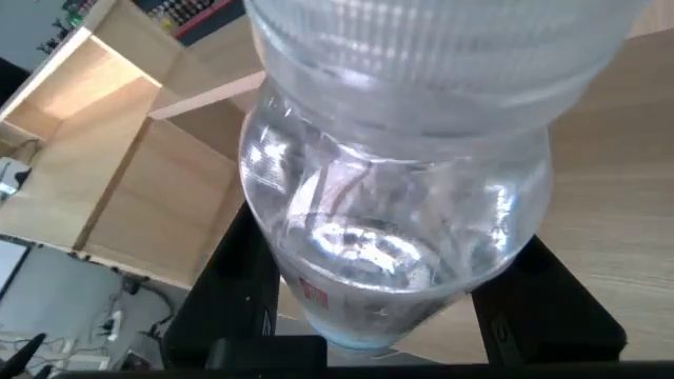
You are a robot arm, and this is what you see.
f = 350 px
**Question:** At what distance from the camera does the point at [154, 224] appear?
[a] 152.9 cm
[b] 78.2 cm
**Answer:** [b]

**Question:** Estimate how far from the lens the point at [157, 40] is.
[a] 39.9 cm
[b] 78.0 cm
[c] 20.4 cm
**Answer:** [b]

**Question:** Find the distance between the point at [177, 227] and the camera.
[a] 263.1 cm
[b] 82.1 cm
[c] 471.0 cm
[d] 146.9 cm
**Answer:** [b]

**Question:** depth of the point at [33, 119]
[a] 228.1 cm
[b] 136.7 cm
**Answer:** [b]

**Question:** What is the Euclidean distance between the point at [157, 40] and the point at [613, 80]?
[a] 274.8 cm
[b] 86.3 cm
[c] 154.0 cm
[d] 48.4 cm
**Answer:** [b]

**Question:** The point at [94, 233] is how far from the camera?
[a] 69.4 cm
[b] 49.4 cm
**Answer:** [a]

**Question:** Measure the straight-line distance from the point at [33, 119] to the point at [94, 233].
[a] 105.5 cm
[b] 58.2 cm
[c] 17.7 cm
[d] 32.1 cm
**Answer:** [a]

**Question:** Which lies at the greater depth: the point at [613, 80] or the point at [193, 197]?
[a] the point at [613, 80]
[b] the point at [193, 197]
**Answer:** [b]

